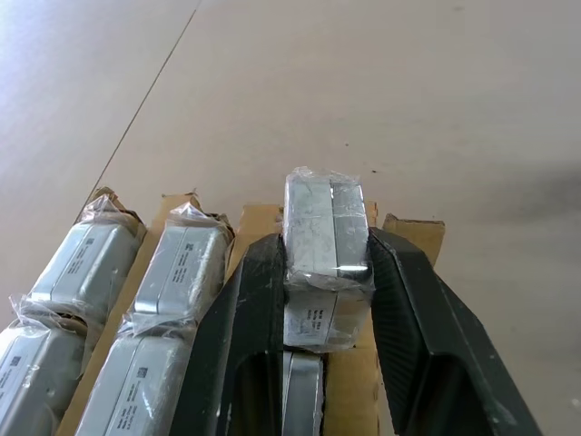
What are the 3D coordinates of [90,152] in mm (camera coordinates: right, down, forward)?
(-154, -52, 270)

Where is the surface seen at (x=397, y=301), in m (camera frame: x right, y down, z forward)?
(0.020, 0.015, 0.069)

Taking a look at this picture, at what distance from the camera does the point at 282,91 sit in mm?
285

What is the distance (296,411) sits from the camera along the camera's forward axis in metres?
0.100

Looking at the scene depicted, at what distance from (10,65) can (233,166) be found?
313 mm

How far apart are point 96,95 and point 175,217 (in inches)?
9.19

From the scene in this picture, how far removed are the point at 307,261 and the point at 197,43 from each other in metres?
0.338

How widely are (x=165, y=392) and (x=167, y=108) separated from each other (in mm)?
240

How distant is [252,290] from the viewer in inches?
2.79

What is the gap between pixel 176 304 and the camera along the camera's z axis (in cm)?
12.8

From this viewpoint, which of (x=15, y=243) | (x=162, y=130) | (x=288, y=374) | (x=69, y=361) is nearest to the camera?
(x=288, y=374)

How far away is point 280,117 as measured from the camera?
0.873 ft

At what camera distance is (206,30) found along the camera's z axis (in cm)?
36.6

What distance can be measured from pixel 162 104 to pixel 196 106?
0.032m

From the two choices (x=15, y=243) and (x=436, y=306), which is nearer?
(x=436, y=306)

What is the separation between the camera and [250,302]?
0.223ft

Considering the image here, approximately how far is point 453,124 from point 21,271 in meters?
0.283

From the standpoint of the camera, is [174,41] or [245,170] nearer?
[245,170]

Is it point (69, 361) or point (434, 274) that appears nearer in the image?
point (434, 274)

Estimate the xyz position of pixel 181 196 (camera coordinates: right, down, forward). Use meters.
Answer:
(-0.054, -0.012, 0.173)

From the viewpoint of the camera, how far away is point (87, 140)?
0.915 ft

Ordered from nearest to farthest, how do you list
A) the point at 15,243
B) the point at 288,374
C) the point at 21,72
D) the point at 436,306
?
the point at 436,306, the point at 288,374, the point at 15,243, the point at 21,72

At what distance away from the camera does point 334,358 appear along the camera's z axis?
0.392ft
